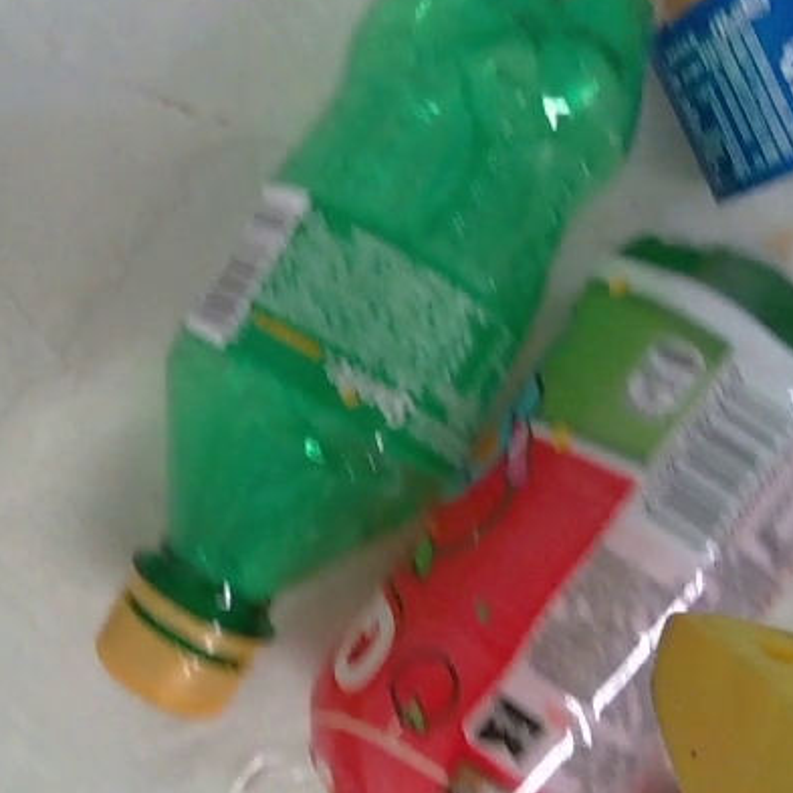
Scanning the photo bottom row first and moving up, which gets encountered later, the yellow cap at (168,650) or the green bottle at (382,317)?
the green bottle
Between the claim that the yellow cap at (168,650) is further left than the green bottle at (382,317) and the claim that the green bottle at (382,317) is further left than the yellow cap at (168,650), which is correct, the second claim or the first claim?
the first claim
In the camera's image, would moving the yellow cap at (168,650) straight to the right head it toward the green bottle at (382,317)?
yes
